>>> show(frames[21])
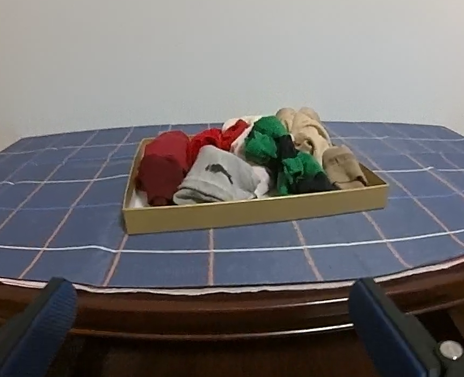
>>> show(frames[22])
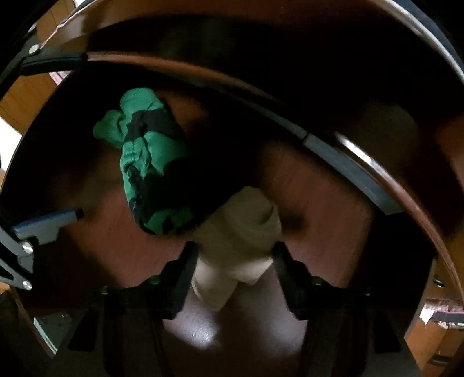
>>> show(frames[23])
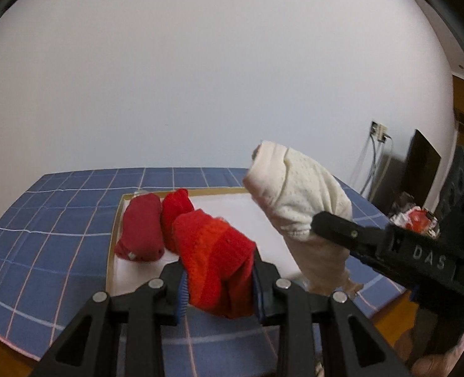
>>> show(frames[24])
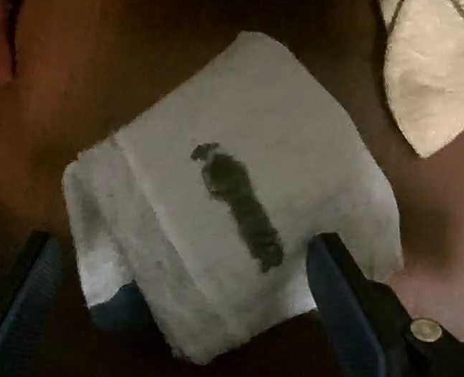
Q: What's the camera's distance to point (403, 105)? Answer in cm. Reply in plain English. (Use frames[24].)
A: The camera's distance to point (403, 105) comes out to 13.8 cm.
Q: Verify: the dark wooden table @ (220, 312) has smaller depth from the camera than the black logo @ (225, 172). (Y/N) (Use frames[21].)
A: Y
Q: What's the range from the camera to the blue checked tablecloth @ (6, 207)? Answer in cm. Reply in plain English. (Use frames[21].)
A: The range from the camera to the blue checked tablecloth @ (6, 207) is 37.9 cm.
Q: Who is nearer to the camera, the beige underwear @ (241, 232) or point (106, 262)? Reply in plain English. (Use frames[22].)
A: Of the beige underwear @ (241, 232) and point (106, 262), the camera is closer to the beige underwear @ (241, 232).
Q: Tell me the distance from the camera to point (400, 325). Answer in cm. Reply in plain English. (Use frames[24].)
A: Point (400, 325) sits 8.5 cm from the camera.
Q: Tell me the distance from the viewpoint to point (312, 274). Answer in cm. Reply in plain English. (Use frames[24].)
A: The distance between the lens and point (312, 274) is 11.5 cm.
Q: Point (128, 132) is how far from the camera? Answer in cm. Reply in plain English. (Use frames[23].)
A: The depth at point (128, 132) is 48.9 cm.
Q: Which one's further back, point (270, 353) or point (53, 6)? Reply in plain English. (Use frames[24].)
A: Ranking point (270, 353) and point (53, 6) by depth, the farther comes out as point (53, 6).
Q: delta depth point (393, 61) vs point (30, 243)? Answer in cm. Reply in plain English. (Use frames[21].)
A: Behind point (30, 243), at a greater camera distance, sits point (393, 61), by 47.2 cm.
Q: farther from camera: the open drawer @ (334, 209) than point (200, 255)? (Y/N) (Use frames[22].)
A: Y
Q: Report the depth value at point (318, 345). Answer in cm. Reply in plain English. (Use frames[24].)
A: The camera is separated from point (318, 345) by 15.0 cm.
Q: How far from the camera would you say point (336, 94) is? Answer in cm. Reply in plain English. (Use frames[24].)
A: Point (336, 94) lies at roughly 15.0 cm from the camera.
